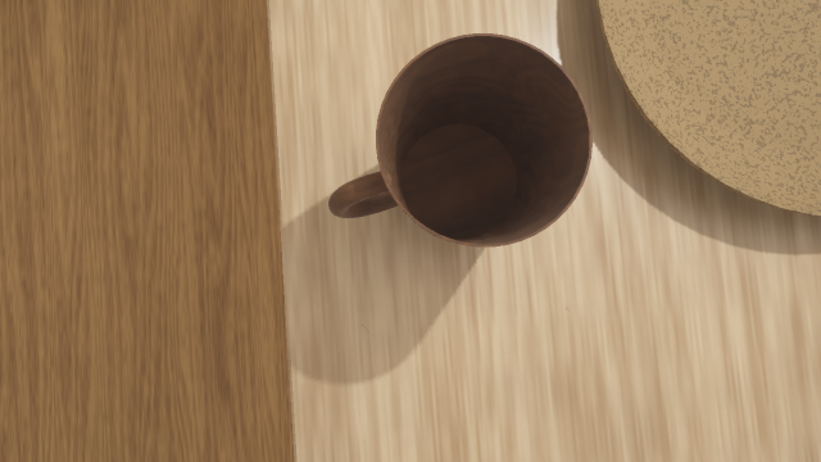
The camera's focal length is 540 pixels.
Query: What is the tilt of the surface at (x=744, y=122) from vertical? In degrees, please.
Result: 90
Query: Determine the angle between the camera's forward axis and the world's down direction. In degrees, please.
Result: 4
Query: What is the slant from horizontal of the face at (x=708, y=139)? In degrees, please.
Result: 22
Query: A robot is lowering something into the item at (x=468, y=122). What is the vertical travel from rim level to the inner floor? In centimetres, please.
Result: 10.9
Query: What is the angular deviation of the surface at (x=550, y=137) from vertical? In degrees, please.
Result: 4
